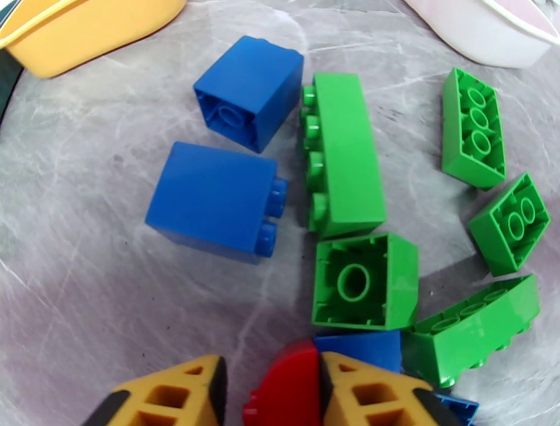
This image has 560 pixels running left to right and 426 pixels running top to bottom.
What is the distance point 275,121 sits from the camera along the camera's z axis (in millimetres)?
124

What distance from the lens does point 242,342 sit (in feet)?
0.360

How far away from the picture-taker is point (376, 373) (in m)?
0.071

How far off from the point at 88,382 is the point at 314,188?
0.139 m

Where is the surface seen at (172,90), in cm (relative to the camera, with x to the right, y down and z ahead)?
(-5.5, -7.0, 14.3)

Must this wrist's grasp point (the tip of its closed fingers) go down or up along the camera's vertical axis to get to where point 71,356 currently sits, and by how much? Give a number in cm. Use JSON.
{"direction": "down", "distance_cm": 1.9}

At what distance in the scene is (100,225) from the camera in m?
0.123

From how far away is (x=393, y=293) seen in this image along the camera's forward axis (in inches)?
3.36

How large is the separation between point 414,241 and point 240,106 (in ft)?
0.304

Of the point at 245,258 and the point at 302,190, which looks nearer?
the point at 245,258

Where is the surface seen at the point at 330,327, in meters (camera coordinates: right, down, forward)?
(0.023, 0.043, 0.111)

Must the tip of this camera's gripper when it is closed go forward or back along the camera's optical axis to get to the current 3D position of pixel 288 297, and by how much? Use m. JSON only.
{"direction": "forward", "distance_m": 0.024}

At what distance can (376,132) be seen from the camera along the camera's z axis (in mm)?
135

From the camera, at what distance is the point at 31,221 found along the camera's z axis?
124 mm

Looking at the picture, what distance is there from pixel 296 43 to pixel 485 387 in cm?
22.2

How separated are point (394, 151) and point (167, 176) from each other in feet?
0.341

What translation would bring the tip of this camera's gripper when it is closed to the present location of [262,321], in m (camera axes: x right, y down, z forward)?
(-0.006, -0.008, 0.022)

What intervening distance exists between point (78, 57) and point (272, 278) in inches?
7.56

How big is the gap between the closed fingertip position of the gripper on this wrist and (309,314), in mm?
28

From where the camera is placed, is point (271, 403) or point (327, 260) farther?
point (327, 260)

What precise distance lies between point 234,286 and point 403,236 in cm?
7.6

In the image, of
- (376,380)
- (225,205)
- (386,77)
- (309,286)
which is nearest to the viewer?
(376,380)

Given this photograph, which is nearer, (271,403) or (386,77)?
(271,403)

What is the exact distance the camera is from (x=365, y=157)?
9.7 centimetres

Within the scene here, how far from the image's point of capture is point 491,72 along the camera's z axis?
0.154m

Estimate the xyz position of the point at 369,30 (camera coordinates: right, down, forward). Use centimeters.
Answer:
(6.6, -12.7, 15.9)

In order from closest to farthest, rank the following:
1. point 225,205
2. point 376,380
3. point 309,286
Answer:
point 376,380, point 225,205, point 309,286
